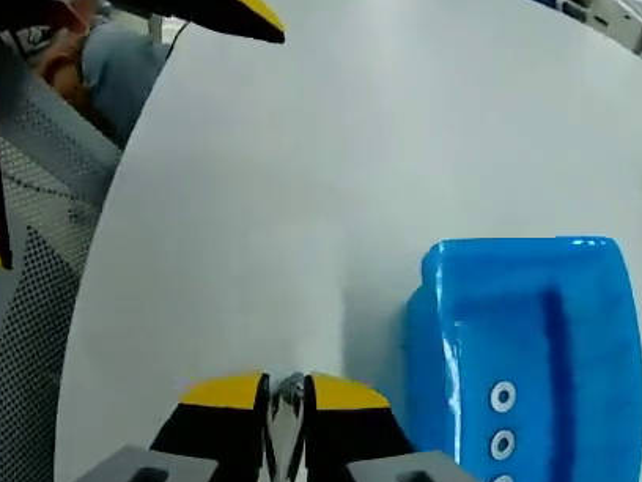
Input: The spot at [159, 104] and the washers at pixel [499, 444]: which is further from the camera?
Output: the spot at [159, 104]
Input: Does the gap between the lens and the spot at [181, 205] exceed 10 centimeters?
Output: yes
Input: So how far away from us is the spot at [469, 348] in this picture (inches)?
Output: roughly 5.8 inches
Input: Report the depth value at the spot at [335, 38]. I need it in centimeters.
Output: roughly 27.0 centimeters
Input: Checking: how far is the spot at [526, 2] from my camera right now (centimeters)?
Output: roughly 42.6 centimeters
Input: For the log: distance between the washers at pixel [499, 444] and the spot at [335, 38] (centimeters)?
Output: roughly 33.3 centimeters
